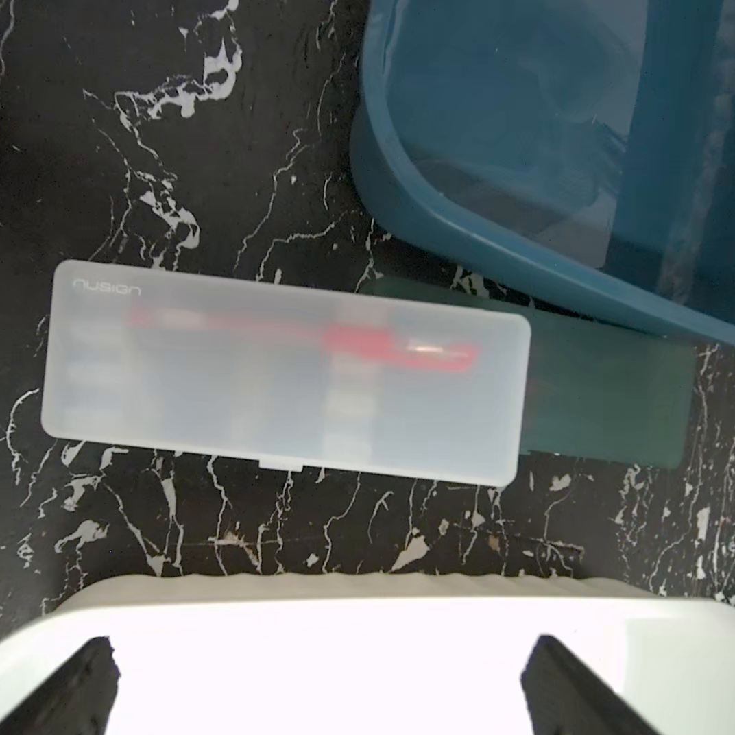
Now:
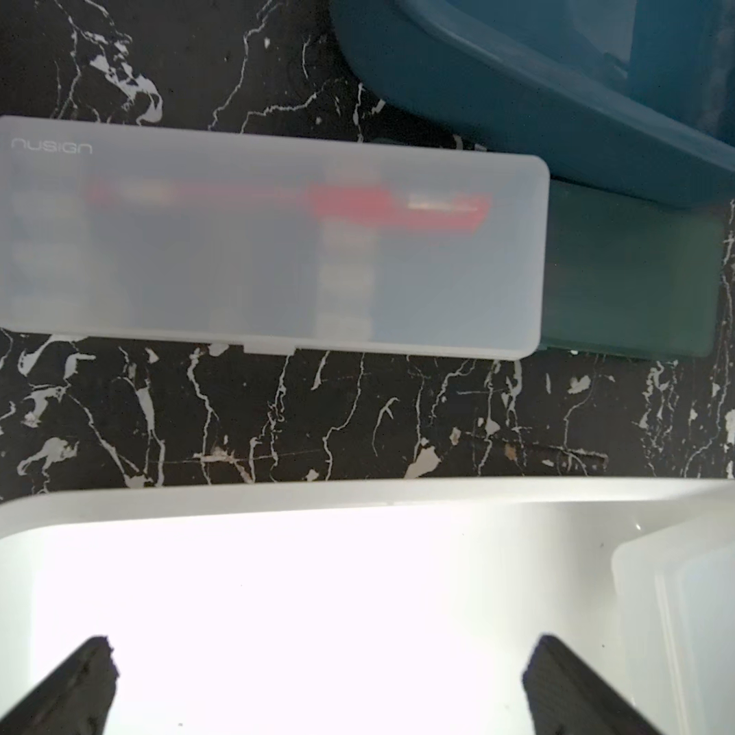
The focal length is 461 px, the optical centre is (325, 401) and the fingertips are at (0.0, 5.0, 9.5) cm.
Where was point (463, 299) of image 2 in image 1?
[451, 431]
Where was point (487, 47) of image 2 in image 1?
[479, 236]
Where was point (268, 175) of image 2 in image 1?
[288, 317]
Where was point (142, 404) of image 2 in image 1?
[166, 492]
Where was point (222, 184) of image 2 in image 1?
[249, 323]
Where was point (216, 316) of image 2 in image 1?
[236, 432]
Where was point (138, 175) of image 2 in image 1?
[180, 312]
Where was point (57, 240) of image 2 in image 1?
[107, 363]
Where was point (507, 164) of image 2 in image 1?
[494, 320]
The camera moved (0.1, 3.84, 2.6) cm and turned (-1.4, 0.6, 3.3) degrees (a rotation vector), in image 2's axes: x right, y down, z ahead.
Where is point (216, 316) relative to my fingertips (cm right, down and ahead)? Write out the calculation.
In image 1: (236, 432)
Lens distortion: small
Without the rotation = (236, 432) rotated by (1.4, -0.6, -3.3) degrees = (233, 426)
Shift in y = 426 - 316 = 110 px
Pixels from centre = 426 - 401 = 25 px
Depth = (focal length × move down - pixels from centre × move ahead) / shift = (461 × 3.84 - 25 × 2.6) / 110 = (1770.24 - 65) / 110 = 1705.24 / 110 = 15.5 cm
Right of the camera ≈ -3.7 cm
Down from the camera ≈ -2.7 cm
From the fingertips = (right, down, depth) - fingertips = (-3.7, -2.7, 15.5) - (0.0, 5.0, 9.5) = (-3.7, -7.7, 6.0) cm
Between the fingers? no
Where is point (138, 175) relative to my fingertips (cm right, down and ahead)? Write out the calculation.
In image 1: (180, 312)
Lens distortion: small
Without the rotation = (180, 312) rotated by (1.4, -0.6, -3.3) degrees = (169, 309)
Shift in y = 309 - 175 = 134 px
Pixels from centre = 309 - 401 = -92 px
Depth = (focal length × move down - pixels from centre × move ahead) / shift = (461 × 3.84 - (-92) × 2.6) / 134 = (1770.24 - (-239.2)) / 134 = 2009.44 / 134 = 15.0 cm
Right of the camera ≈ -6.1 cm
Down from the camera ≈ -6.9 cm
From the fingertips = (right, down, depth) - fingertips = (-6.1, -6.9, 15.0) - (0.0, 5.0, 9.5) = (-6.1, -11.9, 5.5) cm
Between the fingers? no
